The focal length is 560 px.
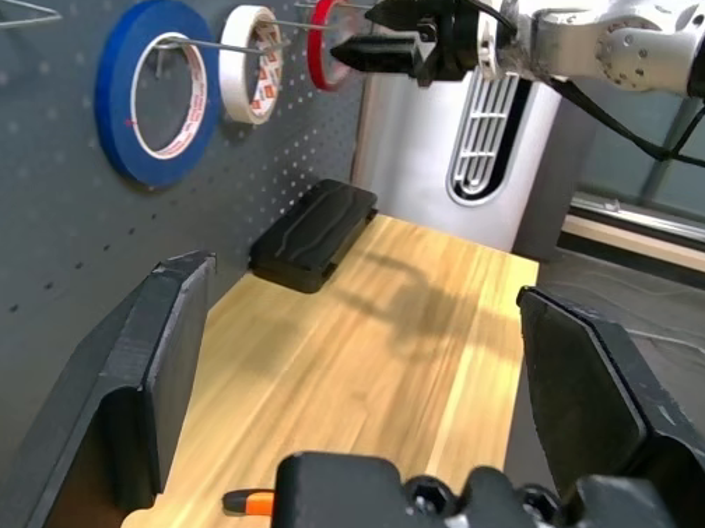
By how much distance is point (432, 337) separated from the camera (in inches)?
21.06

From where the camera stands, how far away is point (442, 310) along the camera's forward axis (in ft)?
1.889

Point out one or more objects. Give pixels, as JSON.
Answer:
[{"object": "ring", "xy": [326, 41]}]

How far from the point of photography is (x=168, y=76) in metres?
0.359

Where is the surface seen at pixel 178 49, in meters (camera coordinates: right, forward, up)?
(-0.116, 0.358, 0.143)

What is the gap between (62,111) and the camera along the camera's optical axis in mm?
288

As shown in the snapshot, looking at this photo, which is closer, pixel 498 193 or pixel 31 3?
pixel 31 3

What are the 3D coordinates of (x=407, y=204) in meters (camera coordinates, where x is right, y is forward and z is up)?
(0.102, 1.049, 0.113)

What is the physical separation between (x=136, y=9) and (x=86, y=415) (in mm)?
309

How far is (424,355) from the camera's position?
0.511m

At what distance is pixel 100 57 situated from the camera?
301mm

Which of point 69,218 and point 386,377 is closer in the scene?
point 69,218

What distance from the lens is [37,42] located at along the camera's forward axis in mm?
262

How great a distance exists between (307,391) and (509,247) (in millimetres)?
822

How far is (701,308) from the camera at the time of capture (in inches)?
62.13

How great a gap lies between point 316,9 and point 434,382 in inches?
13.88

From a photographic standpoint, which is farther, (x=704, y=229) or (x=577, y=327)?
(x=704, y=229)

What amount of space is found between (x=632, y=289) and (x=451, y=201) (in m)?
0.866
